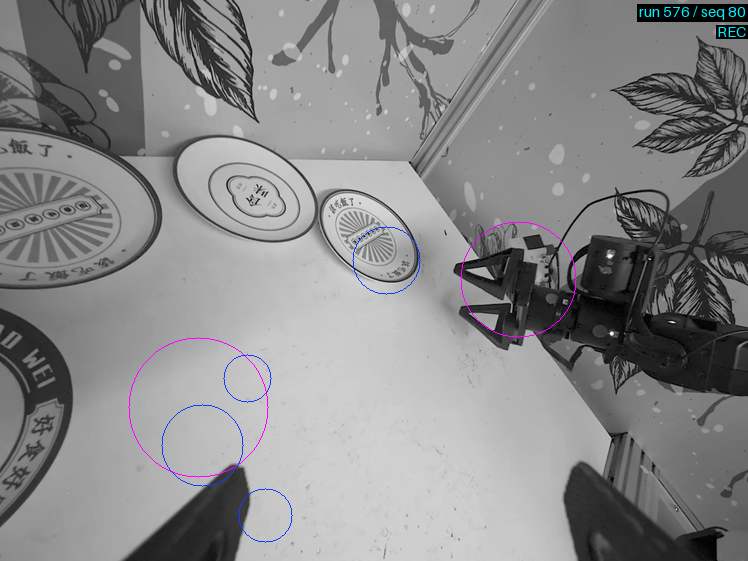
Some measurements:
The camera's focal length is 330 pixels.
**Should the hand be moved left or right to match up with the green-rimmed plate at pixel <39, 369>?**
Left, no doubt.

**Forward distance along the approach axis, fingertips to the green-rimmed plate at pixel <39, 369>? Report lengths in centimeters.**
14 cm.

